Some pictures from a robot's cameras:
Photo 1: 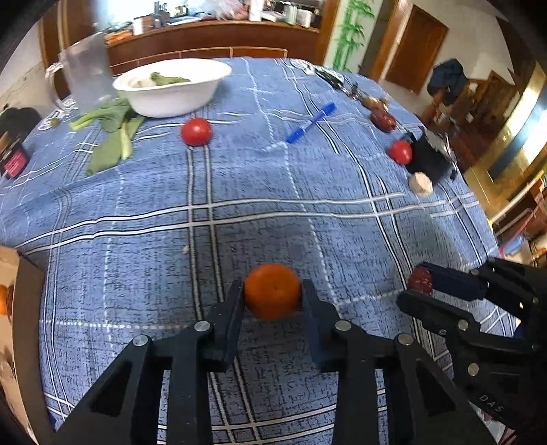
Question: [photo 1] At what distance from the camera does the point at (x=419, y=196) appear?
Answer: 7.7 in

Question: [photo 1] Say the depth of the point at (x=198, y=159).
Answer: 6.8 in

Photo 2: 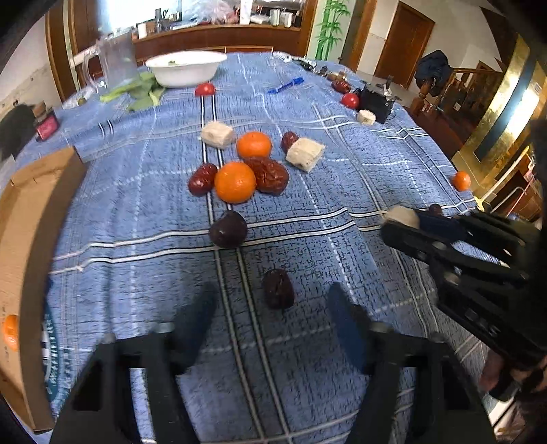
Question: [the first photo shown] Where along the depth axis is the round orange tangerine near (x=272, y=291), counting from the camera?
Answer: 4.3 in

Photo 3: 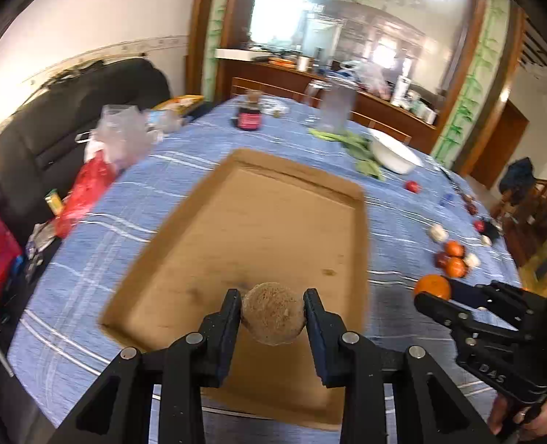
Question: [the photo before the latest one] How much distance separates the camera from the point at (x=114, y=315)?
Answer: 4.3 in

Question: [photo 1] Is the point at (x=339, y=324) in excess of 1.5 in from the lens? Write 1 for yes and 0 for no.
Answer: 1

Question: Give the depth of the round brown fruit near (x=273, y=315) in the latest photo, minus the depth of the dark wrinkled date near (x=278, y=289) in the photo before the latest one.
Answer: -1.2 in

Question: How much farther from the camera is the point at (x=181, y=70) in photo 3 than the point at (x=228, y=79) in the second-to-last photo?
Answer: 35.4 in

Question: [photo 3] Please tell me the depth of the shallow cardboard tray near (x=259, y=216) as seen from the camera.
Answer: 11.0 in

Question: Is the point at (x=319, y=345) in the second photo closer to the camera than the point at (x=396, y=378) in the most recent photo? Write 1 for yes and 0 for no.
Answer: 0

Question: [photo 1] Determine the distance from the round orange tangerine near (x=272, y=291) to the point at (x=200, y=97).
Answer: 8.7 in

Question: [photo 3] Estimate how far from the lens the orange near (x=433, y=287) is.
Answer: 5.7 in

